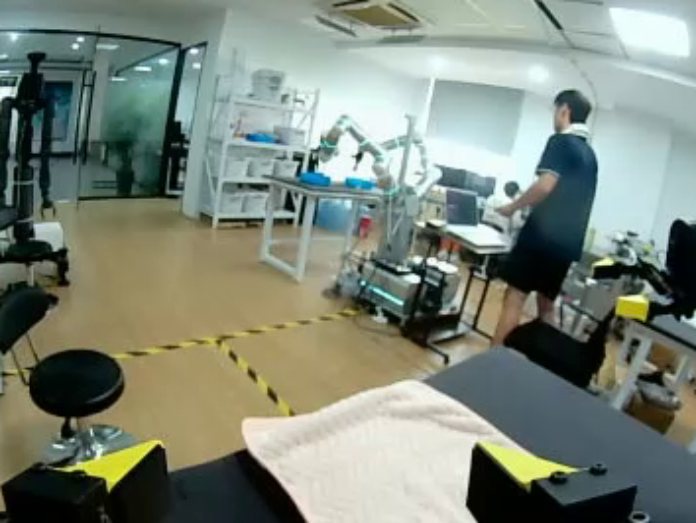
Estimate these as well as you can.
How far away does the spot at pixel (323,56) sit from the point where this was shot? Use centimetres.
411.8 centimetres
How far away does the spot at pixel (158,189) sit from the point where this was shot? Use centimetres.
478.9 centimetres
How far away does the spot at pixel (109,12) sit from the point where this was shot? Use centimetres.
341.3 centimetres
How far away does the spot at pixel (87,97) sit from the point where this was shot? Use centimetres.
380.7 centimetres
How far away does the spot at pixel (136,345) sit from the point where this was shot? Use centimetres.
183.5 centimetres
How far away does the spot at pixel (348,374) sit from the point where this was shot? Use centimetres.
204.0 centimetres
